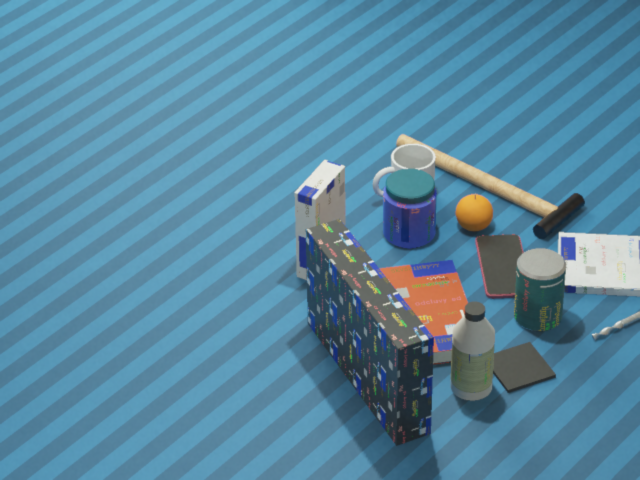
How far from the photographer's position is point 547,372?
9.722 feet

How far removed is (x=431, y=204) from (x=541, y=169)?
0.951 ft

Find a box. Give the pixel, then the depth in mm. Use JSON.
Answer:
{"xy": [370, 331], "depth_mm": 2819}

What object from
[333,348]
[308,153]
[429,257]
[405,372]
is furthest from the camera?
[308,153]

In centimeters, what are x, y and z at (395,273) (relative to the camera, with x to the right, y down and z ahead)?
(11.8, 5.2, 311.8)

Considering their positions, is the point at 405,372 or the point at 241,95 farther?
the point at 241,95

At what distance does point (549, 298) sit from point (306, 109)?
2.316 ft

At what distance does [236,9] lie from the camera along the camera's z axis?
148.43 inches

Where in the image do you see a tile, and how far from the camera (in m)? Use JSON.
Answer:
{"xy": [521, 367], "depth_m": 2.972}

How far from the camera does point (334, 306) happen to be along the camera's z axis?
115.29 inches

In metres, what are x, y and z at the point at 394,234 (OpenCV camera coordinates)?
(0.119, -0.009, 3.191)

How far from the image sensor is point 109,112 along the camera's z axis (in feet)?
11.521

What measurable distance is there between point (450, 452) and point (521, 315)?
0.294m

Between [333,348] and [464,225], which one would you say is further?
[464,225]

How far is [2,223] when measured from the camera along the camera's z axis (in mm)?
3269

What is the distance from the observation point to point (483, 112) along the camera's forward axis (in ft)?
11.475

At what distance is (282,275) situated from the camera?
10.356ft

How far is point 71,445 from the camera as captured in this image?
286.5 centimetres

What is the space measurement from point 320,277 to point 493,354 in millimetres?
279
